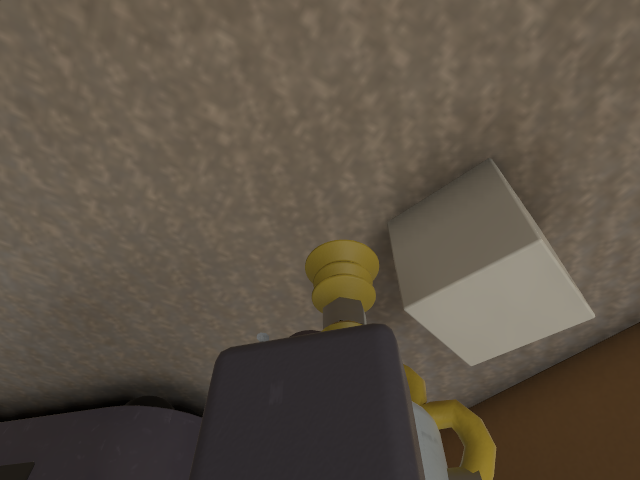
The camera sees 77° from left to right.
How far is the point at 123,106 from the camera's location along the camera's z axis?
26.1cm

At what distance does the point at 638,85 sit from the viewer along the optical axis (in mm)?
250

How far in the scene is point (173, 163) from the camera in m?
0.288

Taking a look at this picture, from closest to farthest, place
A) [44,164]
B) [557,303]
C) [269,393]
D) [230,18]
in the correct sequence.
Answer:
1. [269,393]
2. [230,18]
3. [557,303]
4. [44,164]

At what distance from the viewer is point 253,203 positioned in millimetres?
311

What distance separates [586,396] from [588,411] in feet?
0.049

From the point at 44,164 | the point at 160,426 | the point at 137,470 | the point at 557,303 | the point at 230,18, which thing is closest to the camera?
the point at 230,18

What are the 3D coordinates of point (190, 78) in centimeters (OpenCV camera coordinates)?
(-8.0, -10.0, 24.9)

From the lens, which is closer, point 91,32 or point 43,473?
point 91,32

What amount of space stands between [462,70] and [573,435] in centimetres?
38.6

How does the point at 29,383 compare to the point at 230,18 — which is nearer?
the point at 230,18

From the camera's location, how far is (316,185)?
11.82 inches

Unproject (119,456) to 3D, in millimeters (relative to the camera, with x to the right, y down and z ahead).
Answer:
(-206, 223, 412)

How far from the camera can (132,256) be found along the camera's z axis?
34.9 centimetres

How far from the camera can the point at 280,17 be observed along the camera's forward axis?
226mm

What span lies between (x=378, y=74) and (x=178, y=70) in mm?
123

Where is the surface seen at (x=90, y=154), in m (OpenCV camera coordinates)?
(-0.162, -0.061, 0.284)

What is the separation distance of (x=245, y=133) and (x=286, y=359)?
0.761ft

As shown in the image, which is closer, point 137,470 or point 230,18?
point 230,18

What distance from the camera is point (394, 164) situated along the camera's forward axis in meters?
0.288

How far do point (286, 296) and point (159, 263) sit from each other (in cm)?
11.8

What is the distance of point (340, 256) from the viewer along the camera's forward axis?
0.126 meters

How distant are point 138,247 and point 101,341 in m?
0.160
